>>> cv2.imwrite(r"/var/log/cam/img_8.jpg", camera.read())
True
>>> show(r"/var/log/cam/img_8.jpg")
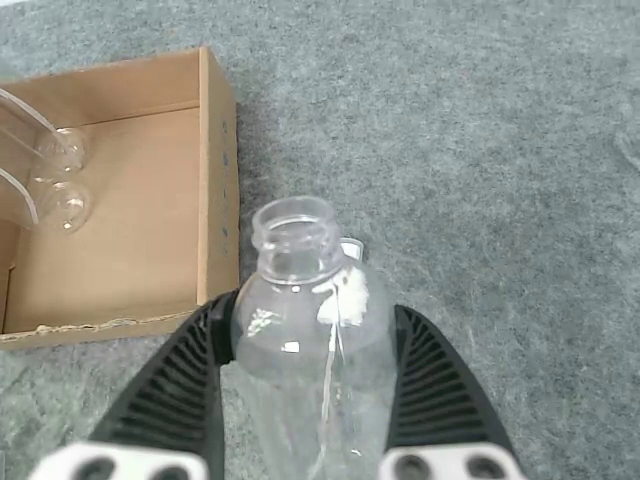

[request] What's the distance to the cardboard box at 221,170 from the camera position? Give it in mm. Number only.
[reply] 267
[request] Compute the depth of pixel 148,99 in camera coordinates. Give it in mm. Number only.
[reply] 318
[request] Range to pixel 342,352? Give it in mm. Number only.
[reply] 118
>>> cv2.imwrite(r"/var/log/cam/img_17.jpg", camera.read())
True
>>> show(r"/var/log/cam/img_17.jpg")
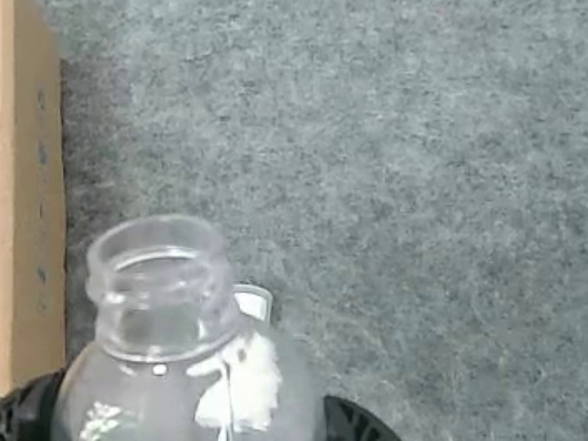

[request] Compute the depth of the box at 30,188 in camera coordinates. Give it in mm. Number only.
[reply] 252
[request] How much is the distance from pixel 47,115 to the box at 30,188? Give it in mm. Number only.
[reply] 49
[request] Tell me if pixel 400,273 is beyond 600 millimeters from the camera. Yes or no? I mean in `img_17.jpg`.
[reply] no
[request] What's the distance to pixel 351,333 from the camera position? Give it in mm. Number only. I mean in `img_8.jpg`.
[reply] 118
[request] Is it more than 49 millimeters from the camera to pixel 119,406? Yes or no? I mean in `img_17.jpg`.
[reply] yes
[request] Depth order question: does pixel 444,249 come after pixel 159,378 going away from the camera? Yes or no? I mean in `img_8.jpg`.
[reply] yes
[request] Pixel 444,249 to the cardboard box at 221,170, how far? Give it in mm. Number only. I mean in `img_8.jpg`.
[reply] 141
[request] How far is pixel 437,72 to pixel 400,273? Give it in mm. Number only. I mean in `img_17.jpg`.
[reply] 89
